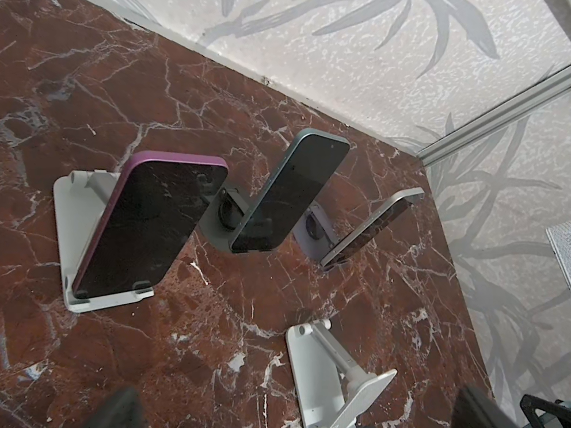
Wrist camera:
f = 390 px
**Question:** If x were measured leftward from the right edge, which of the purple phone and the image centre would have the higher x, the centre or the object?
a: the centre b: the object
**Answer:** b

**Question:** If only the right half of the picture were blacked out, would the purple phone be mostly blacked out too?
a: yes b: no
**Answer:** b

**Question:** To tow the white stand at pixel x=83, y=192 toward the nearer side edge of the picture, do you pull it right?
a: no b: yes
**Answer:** a

